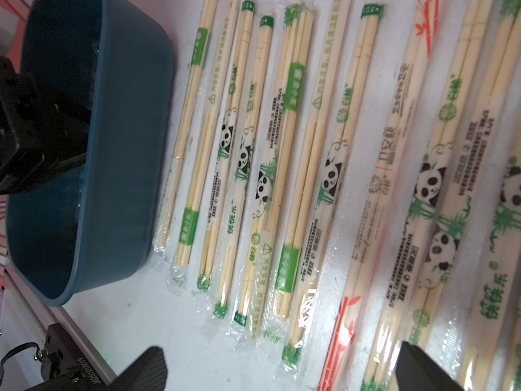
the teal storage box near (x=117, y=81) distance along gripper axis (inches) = 6.2
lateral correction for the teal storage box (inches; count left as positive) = +5.0
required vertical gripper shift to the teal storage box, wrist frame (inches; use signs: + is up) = +2.8
